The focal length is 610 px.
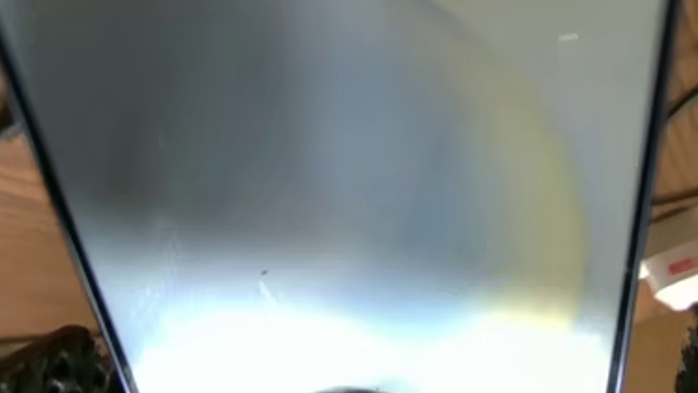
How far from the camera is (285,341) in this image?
92 mm

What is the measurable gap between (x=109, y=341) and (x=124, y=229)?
2.1 centimetres

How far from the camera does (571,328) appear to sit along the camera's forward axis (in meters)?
0.09

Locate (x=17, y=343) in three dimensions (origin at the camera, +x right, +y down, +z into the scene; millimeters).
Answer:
(-200, 88, 394)

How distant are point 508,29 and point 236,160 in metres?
0.04

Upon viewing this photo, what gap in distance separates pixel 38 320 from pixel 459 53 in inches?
14.41

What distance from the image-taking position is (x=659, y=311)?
0.74 metres

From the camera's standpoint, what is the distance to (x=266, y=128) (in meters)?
0.07

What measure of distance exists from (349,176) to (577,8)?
1.32 inches

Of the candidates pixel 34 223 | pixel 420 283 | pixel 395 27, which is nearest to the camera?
pixel 395 27

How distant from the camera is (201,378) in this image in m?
0.10

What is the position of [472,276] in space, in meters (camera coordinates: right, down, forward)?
(0.017, 0.011, 0.085)

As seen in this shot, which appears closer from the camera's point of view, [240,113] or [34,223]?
[240,113]

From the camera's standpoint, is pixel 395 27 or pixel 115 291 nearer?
pixel 395 27

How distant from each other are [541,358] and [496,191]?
3.3 cm

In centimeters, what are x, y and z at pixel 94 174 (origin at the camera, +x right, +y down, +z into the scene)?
(-3.1, -0.3, 7.7)

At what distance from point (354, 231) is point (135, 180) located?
0.03 metres

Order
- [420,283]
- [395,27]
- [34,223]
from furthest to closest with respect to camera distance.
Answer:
[34,223]
[420,283]
[395,27]

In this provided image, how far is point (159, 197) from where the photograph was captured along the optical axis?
79 mm

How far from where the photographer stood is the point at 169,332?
91mm

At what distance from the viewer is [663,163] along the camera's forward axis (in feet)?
1.14

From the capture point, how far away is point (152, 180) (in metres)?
0.08
